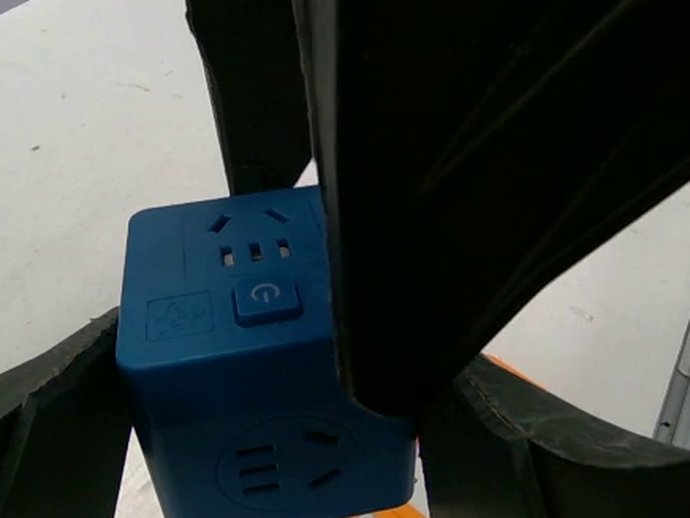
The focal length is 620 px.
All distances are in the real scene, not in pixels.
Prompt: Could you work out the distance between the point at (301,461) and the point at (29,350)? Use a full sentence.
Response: A straight line from the point at (301,461) to the point at (29,350) would be 0.297 metres long.

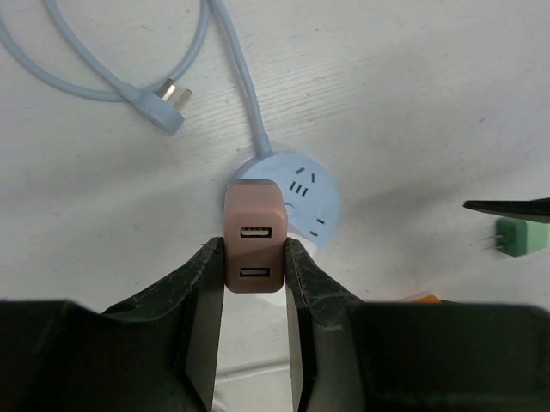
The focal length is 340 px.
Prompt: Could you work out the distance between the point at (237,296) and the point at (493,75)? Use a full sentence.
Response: A straight line from the point at (237,296) to the point at (493,75) would be 0.386 metres long.

